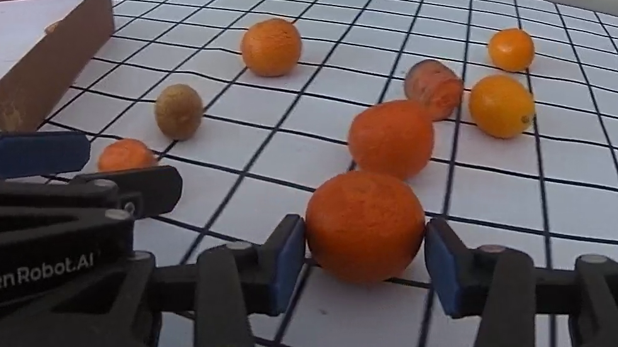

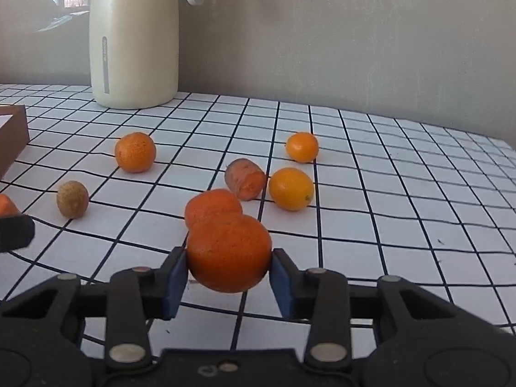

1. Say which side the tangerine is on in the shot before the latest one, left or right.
Right.
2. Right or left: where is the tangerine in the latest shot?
Left.
